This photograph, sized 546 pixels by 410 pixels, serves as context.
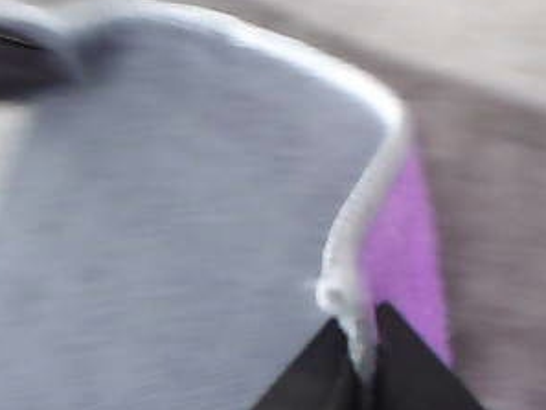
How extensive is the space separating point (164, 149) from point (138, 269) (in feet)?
0.107

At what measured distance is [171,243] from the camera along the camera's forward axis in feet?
0.728

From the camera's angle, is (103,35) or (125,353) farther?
(103,35)

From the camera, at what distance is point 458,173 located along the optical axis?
16.0 centimetres

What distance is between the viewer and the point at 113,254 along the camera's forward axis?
240 millimetres

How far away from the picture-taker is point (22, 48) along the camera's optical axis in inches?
9.56

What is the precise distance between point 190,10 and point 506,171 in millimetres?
111

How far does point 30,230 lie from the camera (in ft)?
0.899

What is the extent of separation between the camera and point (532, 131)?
0.149 meters

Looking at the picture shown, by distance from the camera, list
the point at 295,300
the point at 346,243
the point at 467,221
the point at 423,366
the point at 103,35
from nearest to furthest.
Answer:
the point at 423,366
the point at 346,243
the point at 467,221
the point at 295,300
the point at 103,35

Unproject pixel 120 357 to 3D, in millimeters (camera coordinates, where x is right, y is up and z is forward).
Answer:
(-40, -40, 230)

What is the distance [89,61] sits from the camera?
259 mm

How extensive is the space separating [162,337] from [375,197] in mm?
89

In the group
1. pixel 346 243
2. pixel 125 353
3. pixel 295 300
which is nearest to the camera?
pixel 346 243

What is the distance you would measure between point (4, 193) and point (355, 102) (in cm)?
15.4

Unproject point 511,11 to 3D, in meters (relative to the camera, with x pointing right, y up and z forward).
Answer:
(0.046, 0.037, 0.156)

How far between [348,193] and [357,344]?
0.072m

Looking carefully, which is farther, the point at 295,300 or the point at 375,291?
the point at 295,300

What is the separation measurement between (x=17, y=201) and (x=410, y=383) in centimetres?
21.0

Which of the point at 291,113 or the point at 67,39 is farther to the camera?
the point at 67,39

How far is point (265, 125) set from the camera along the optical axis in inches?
7.95

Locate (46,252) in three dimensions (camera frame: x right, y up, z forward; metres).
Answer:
(-0.068, -0.014, 0.265)

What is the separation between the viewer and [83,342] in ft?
0.798
